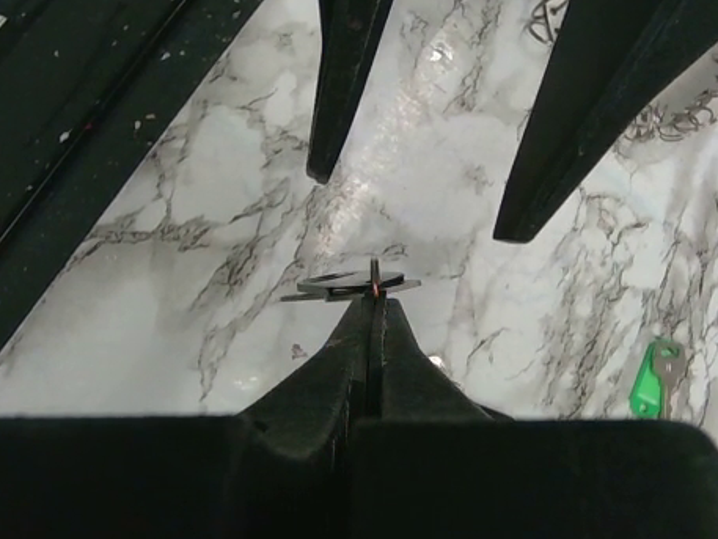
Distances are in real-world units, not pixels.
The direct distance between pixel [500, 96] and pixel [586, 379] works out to 6.5 in.
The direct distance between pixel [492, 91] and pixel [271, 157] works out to 5.0 in.
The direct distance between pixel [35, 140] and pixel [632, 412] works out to 13.4 in.
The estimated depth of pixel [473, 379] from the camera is 12.9 in.
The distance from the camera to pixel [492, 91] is 12.9 in.
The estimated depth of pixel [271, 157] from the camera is 11.7 in.
